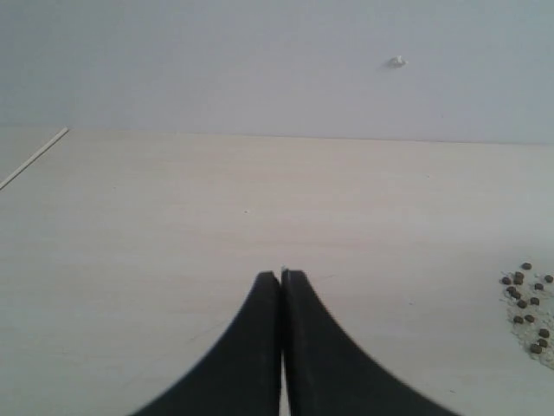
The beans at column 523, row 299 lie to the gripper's right.
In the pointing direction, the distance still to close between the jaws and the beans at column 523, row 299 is 23.5 cm.
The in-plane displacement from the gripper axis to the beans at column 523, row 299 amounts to 22.7 cm to the right and 16.3 cm down.
